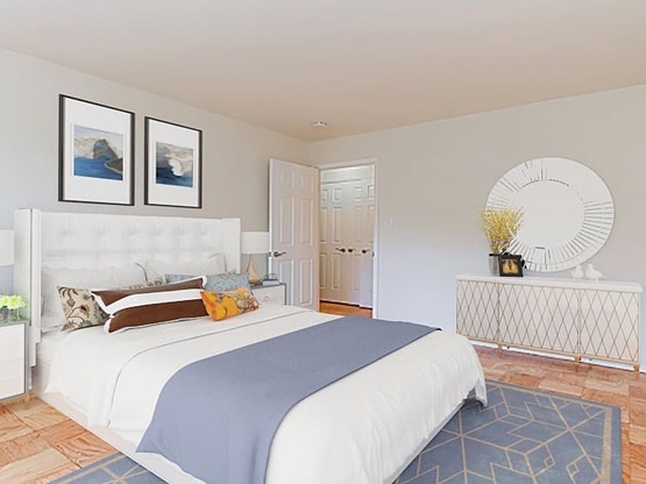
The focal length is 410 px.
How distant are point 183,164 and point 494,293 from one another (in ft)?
10.8

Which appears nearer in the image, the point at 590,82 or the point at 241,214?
the point at 590,82

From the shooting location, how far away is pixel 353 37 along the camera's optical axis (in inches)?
104

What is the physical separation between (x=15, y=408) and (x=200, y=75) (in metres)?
2.73

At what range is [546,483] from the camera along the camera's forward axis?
1.91m

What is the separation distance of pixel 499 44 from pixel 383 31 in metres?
0.82

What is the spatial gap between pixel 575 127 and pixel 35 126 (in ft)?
15.0

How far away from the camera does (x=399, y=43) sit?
272 cm

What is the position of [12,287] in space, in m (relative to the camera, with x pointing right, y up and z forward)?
(-2.26, -0.33, 3.02)

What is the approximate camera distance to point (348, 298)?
6.75 metres

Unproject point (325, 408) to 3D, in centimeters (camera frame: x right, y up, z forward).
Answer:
(1, -62, 152)

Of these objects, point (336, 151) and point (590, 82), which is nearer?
point (590, 82)

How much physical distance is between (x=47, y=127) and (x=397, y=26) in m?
2.68

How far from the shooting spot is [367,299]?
6523mm

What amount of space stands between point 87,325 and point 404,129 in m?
3.80

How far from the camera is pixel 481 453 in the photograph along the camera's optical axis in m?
2.18

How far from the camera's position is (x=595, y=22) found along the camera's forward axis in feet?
7.99

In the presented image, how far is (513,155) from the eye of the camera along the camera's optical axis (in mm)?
4140

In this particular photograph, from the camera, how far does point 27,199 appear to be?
3069 mm

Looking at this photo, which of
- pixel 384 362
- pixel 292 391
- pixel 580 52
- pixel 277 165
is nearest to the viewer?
pixel 292 391

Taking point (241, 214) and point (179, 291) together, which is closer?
point (179, 291)

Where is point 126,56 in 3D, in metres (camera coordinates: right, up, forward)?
(-1.43, 1.35, 3.01)

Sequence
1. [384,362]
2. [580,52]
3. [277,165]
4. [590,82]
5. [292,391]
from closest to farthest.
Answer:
[292,391] < [384,362] < [580,52] < [590,82] < [277,165]
